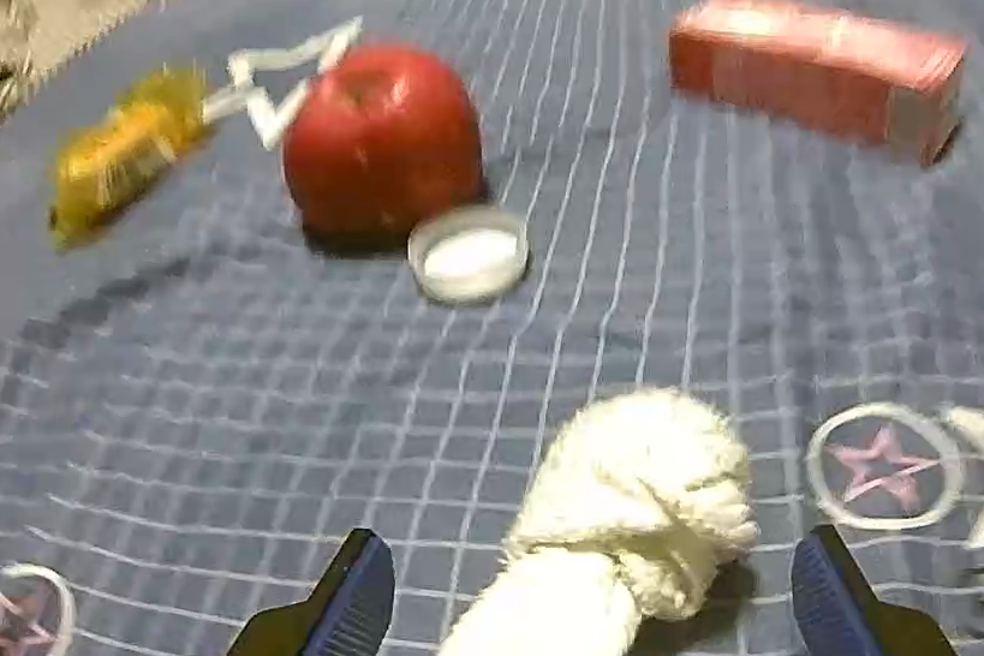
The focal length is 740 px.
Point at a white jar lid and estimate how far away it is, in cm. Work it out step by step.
Pixel: (471, 254)
Endpoints: (411, 270), (527, 241)
Size in the image = √((527 - 411)² + (270 - 241)²) = 120 px
Real size ≈ 3.8 cm
Depth = focal length × real size / size in the image = 740 × 3.8 / 120 = 23.4 cm
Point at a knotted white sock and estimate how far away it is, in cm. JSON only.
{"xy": [583, 612], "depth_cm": 11.6}
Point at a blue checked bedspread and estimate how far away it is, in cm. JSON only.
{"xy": [715, 299], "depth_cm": 21.3}
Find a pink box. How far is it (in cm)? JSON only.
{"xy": [823, 83], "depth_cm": 25.7}
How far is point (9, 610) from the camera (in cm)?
15.4
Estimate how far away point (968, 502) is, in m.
0.157
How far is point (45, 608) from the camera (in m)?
0.155
